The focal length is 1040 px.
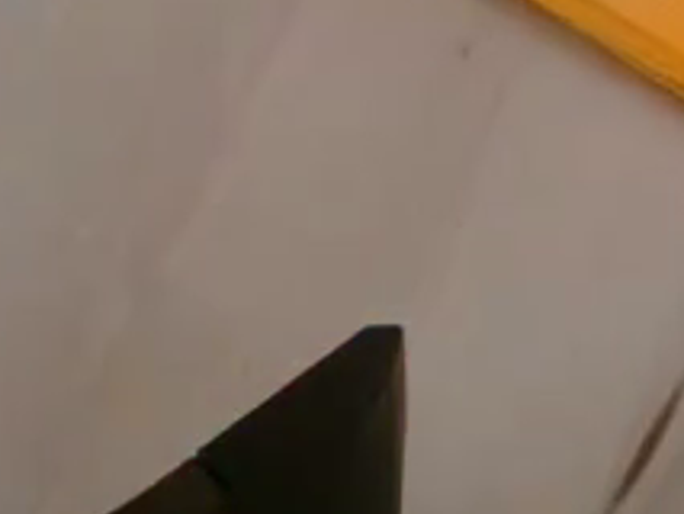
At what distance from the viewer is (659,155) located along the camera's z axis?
0.19 m

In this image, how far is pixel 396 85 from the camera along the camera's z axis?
0.666 ft

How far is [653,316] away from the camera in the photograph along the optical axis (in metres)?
0.18

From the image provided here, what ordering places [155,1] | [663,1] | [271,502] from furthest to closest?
[155,1], [663,1], [271,502]

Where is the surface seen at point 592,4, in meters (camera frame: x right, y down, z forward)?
(0.048, -0.048, 0.192)

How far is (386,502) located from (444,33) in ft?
0.42

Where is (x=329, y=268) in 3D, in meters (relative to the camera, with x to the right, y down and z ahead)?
(-0.002, 0.002, 0.199)

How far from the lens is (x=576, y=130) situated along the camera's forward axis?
0.627 ft

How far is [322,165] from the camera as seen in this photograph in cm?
20.4

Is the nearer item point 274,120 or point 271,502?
point 271,502

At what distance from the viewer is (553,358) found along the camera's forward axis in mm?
184

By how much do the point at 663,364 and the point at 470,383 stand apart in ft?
0.11

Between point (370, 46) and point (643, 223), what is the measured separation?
0.07 m

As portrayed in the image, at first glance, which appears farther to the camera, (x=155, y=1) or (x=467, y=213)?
(x=155, y=1)

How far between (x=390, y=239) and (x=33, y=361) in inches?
2.91

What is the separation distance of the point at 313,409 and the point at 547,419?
10.5 cm

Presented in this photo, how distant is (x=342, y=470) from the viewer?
7.8 cm

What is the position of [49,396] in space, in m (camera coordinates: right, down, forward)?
(-0.055, 0.027, 0.210)

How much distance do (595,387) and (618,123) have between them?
49 mm

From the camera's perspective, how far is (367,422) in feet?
0.28

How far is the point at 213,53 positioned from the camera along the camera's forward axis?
8.50 inches

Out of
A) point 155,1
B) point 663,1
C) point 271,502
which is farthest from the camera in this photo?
point 155,1
